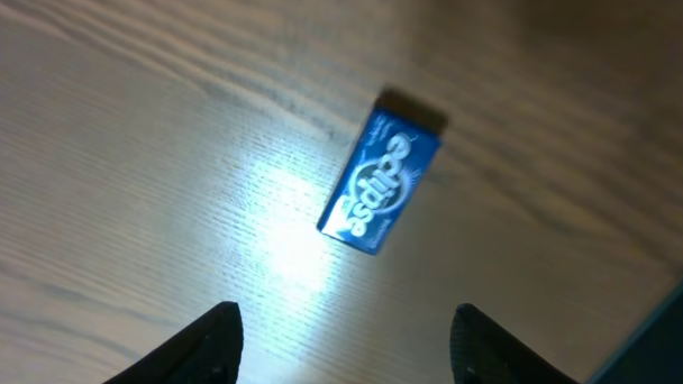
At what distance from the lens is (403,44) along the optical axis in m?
0.189

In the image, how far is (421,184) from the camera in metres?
0.217

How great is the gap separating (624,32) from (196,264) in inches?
11.29

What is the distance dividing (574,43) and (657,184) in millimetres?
95

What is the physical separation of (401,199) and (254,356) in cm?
18.6

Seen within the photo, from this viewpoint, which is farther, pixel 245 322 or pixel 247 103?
pixel 245 322

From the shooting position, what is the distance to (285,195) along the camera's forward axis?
231 millimetres

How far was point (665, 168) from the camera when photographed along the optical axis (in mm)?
197

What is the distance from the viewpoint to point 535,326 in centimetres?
24.6

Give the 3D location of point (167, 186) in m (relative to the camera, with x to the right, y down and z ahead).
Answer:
(-0.114, -0.003, 0.239)

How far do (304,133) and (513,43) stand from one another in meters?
0.120

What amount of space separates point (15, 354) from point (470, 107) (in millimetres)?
426

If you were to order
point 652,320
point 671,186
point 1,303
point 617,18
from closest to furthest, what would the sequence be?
point 617,18 < point 671,186 < point 652,320 < point 1,303

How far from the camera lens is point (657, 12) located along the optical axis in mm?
171

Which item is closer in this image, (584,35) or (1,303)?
(584,35)

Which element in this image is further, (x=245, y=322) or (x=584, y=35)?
(x=245, y=322)

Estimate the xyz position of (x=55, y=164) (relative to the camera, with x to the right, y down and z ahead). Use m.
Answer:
(-0.192, -0.018, 0.243)

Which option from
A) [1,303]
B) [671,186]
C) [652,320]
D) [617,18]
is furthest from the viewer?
[1,303]

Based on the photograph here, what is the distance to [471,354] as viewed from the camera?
7.9cm

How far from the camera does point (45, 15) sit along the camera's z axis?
0.674 feet

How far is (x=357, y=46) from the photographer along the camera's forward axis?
19.2 cm

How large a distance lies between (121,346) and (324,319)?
179 millimetres

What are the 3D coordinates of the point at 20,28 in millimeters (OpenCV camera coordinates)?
(-186, -95, 210)
